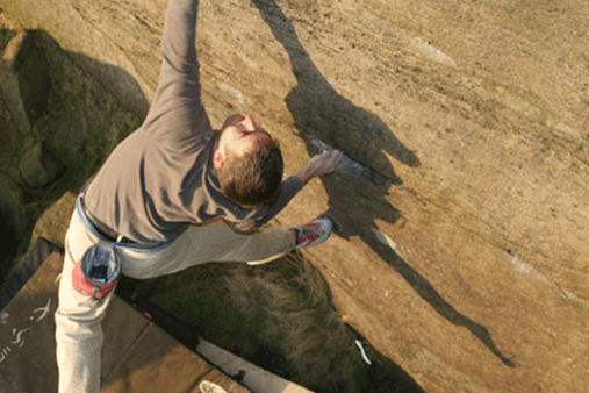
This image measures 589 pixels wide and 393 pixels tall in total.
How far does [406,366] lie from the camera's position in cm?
490

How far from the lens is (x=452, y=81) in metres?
3.24

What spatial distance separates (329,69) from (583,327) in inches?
67.8

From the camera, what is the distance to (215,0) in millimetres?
3643

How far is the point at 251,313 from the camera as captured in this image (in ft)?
15.9

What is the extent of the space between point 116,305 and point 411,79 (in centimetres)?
226

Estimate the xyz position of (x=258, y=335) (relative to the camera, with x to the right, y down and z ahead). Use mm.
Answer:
(-231, 881, 4842)

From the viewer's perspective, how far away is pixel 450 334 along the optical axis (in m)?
4.37

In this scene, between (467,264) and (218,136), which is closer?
(218,136)

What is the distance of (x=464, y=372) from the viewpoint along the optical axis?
4549 millimetres

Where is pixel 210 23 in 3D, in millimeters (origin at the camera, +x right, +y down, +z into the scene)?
(-419, -862, 3777)

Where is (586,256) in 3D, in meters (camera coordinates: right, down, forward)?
(1.27, 0.26, 3.42)

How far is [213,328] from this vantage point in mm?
4848

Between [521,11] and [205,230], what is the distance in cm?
184

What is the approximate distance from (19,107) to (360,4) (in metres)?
2.98

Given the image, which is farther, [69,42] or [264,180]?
[69,42]

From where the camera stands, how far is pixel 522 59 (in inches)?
119

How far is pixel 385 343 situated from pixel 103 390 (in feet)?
5.80

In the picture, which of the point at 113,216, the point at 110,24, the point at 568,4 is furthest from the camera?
the point at 110,24

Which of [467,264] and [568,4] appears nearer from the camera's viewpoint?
[568,4]

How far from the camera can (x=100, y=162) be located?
5176 millimetres

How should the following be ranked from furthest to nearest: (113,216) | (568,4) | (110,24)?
(110,24), (113,216), (568,4)

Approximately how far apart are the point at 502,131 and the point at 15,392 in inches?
118
